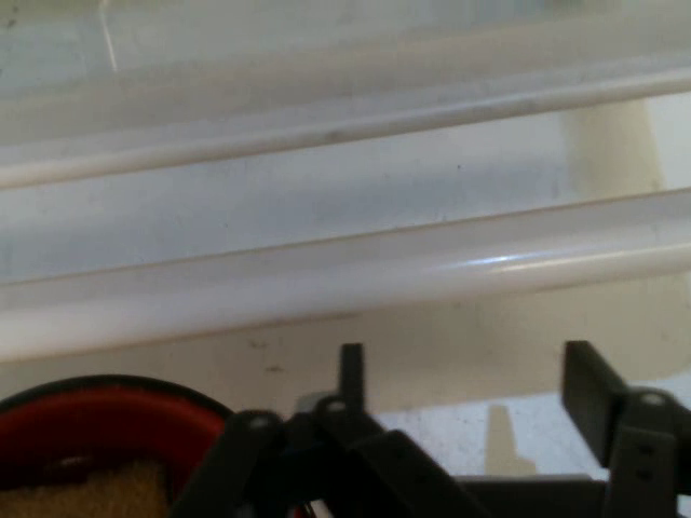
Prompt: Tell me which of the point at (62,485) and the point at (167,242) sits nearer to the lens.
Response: the point at (62,485)

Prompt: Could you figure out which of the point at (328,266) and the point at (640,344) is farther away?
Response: the point at (640,344)

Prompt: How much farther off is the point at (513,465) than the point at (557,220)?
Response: 8.7 centimetres

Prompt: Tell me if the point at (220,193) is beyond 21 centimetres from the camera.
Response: yes

